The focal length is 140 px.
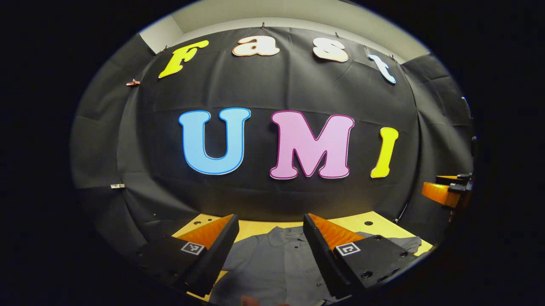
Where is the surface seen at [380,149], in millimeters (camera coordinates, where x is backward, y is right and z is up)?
(-536, 563, 41)

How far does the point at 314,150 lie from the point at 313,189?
8.16 inches

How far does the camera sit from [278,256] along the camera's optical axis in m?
0.389

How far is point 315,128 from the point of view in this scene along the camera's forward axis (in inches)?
20.70

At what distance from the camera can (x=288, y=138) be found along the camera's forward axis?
0.530m

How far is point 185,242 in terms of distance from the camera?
63mm

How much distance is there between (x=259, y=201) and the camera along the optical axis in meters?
0.607

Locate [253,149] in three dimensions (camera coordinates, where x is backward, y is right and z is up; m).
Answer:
(-0.548, -0.073, 0.032)

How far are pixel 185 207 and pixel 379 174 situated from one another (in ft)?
3.631

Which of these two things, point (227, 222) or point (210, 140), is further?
point (210, 140)

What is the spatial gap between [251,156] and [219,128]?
192mm

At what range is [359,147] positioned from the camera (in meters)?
0.536

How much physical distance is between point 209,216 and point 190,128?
0.549 m

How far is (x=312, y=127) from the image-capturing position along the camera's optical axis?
0.525 metres

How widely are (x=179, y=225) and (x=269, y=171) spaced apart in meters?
0.636

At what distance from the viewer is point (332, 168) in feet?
1.807

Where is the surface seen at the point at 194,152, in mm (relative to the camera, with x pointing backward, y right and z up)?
(-536, -339, 20)

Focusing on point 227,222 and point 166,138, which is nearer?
point 227,222

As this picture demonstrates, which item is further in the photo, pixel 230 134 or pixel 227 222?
pixel 230 134

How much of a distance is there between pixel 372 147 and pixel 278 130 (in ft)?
1.551

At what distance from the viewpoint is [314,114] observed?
0.521 metres
